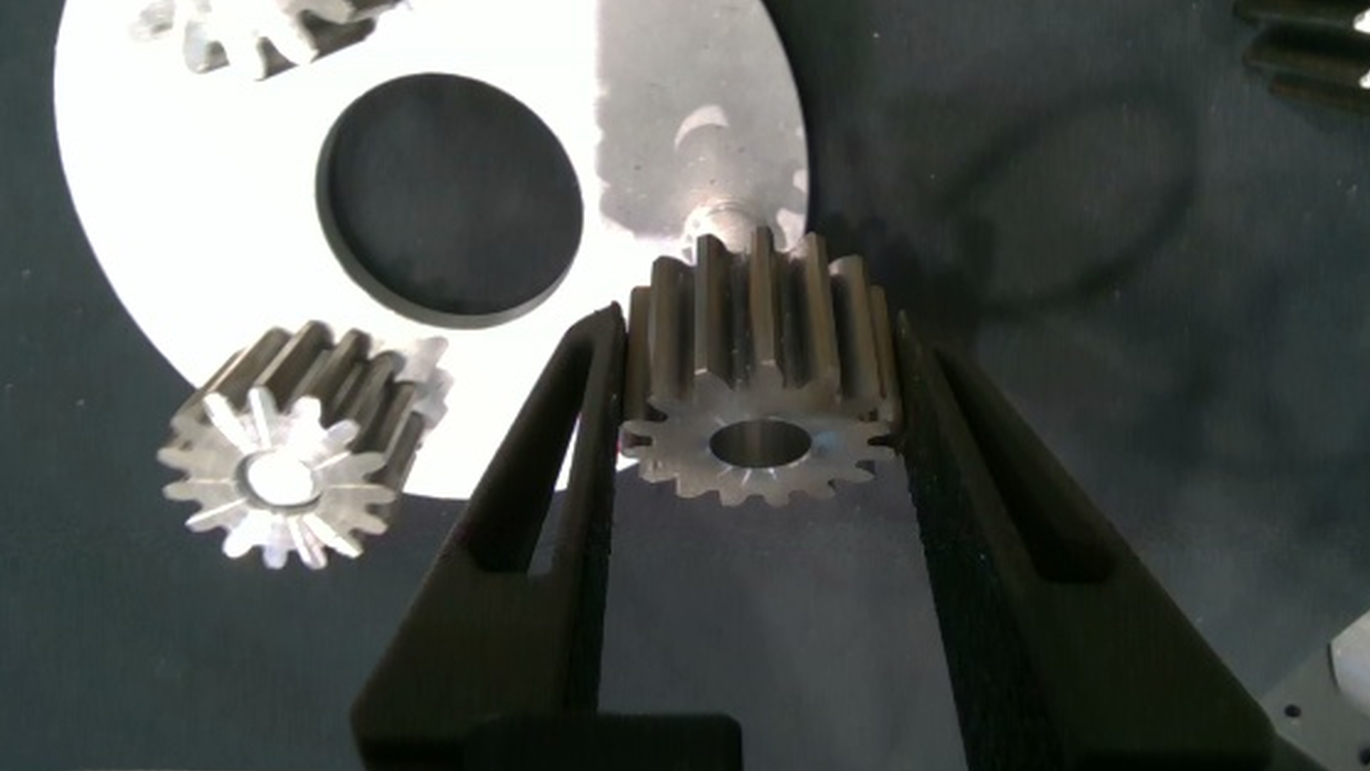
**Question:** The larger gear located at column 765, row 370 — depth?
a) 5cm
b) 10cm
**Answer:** b) 10cm

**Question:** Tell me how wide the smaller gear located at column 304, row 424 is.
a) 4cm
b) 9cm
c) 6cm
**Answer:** a) 4cm

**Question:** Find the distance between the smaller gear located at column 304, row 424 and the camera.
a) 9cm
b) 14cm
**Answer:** b) 14cm

